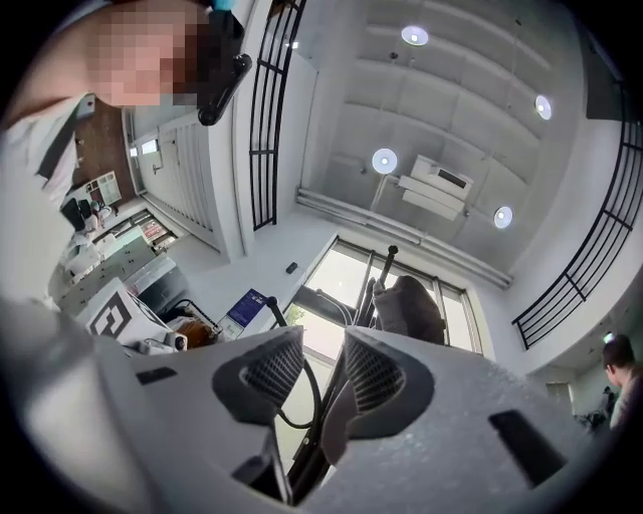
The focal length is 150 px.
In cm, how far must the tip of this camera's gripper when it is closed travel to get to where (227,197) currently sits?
197.6

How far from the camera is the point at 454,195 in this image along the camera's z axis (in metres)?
2.533

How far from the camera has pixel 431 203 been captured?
111.21 inches

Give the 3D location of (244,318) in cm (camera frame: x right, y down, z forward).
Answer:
(-84.5, 71.5, 147.6)

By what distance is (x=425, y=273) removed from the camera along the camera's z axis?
311.0 cm

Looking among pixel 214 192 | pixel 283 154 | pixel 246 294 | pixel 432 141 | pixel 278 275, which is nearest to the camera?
pixel 214 192

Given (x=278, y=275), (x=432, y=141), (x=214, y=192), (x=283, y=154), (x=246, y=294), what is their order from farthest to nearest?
(x=432, y=141), (x=283, y=154), (x=278, y=275), (x=246, y=294), (x=214, y=192)

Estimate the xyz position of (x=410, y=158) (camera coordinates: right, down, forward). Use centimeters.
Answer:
(225.4, -243.8, 318.7)

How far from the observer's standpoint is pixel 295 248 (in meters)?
2.552

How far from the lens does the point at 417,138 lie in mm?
2856

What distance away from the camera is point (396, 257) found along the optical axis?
10.574 feet

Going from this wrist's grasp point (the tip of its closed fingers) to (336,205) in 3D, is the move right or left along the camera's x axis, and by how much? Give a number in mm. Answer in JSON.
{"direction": "right", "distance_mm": 330}

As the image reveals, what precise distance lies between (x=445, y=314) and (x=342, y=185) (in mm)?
4052

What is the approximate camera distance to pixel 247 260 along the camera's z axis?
2150mm

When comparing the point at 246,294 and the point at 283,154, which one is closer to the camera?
the point at 246,294

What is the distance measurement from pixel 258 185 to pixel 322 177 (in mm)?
2329

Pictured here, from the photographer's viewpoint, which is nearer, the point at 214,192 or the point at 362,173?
the point at 214,192

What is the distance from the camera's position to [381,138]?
319.0 cm

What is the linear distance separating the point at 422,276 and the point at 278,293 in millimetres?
3101

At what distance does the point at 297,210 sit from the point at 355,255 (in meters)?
1.811

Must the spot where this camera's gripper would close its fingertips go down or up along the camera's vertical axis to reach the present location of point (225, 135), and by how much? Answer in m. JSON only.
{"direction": "up", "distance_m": 1.261}

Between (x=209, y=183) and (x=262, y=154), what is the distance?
978 mm

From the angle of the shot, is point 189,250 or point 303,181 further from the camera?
point 303,181

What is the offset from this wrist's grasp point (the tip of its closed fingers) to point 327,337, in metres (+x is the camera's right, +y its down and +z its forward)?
(0.069, 1.042, 1.707)

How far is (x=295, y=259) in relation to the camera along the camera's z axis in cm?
234.7

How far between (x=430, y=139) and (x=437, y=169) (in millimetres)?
1559

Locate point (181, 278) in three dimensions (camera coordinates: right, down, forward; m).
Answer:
(-1.646, 0.296, 1.386)
